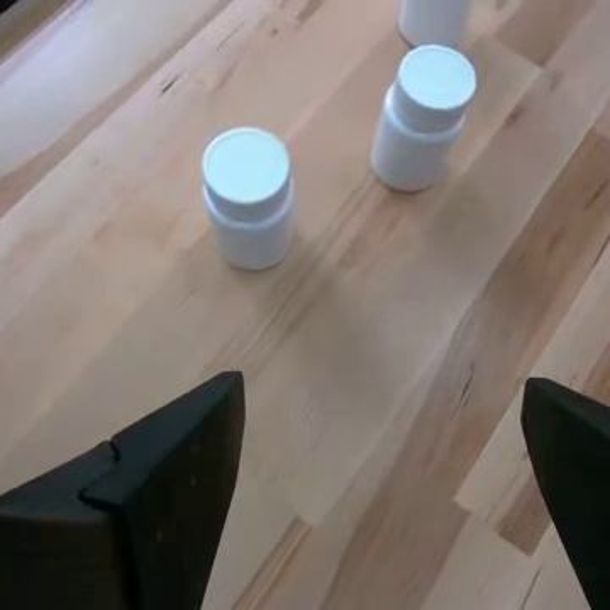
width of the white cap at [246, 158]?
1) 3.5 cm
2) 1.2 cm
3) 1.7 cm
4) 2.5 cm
1)
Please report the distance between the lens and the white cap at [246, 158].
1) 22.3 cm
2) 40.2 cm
1)
